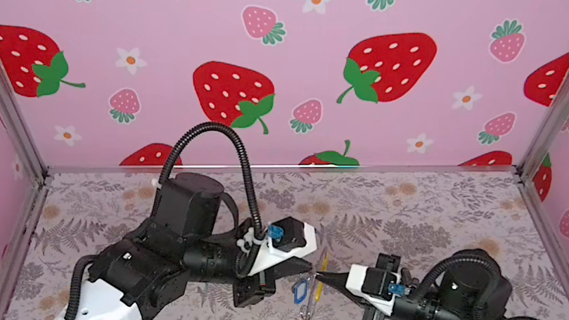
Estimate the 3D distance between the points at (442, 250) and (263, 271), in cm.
61.7
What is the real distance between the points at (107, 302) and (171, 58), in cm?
69.7
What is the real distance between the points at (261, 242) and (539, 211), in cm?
94.0
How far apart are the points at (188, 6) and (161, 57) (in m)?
0.136
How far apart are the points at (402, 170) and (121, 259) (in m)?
0.881
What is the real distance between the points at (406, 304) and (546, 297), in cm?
54.9
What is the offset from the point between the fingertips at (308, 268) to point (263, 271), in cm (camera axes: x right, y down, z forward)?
-6.1, -0.3, -7.5
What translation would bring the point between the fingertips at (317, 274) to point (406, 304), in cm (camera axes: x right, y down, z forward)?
10.4, 3.1, -6.1
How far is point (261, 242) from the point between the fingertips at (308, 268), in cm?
14.5
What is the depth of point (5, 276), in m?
1.111
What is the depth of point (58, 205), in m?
1.177
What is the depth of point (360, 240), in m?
1.114
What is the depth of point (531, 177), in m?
1.269
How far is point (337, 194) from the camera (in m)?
1.197
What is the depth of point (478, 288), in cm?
55.9
